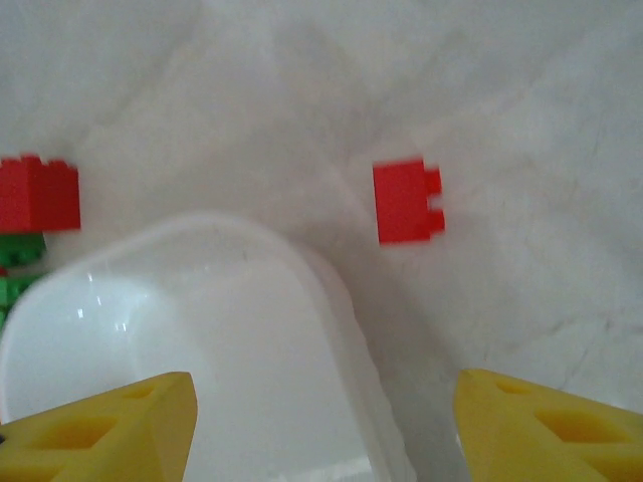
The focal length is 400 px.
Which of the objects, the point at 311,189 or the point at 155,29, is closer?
the point at 311,189

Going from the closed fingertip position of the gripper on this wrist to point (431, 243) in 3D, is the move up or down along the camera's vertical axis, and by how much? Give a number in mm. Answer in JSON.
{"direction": "up", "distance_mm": 35}

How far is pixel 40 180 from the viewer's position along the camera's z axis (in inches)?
8.61

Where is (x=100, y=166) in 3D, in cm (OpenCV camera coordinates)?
(-13.0, -4.6, 23.6)

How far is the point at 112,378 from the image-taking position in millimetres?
233

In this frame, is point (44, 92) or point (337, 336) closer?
point (337, 336)

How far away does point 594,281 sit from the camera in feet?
0.509

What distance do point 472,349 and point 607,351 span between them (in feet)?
0.164

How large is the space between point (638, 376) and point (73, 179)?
0.300m

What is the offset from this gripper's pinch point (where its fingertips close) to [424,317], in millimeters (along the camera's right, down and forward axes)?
(47, -1, 84)

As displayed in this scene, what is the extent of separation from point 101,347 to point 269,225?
130 mm

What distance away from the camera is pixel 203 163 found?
0.697 ft

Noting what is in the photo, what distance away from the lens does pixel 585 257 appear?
15.6cm

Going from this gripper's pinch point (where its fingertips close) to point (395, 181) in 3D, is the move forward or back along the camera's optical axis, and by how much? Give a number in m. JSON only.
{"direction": "forward", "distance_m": 0.054}

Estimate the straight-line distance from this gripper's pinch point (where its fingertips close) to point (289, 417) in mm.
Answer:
120

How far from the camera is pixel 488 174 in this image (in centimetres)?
16.7

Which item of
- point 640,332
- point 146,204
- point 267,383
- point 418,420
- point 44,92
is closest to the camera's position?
point 640,332

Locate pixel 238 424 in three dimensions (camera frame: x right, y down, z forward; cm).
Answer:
(-4.1, 9.7, 20.8)

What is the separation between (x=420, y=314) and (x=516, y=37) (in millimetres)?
124

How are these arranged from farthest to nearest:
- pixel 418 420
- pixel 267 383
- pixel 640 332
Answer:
1. pixel 267 383
2. pixel 418 420
3. pixel 640 332

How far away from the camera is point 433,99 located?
174 millimetres

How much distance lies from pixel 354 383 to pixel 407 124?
0.123 meters

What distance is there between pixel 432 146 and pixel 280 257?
89 millimetres

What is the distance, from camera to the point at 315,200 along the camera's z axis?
192 mm

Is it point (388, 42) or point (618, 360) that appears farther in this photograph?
point (388, 42)

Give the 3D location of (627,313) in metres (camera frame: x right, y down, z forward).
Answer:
(0.121, 0.028, 0.152)

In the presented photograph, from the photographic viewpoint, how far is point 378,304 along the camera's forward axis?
0.183 m
